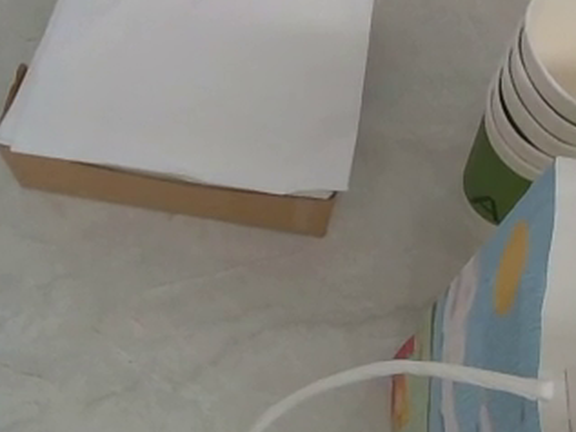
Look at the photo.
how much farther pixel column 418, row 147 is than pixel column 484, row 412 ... 28.4 centimeters
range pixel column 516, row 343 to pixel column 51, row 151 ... 31.0 centimeters
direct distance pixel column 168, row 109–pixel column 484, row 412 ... 28.4 centimeters
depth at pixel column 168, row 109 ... 43.7 centimeters
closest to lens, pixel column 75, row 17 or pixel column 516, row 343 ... pixel column 516, row 343
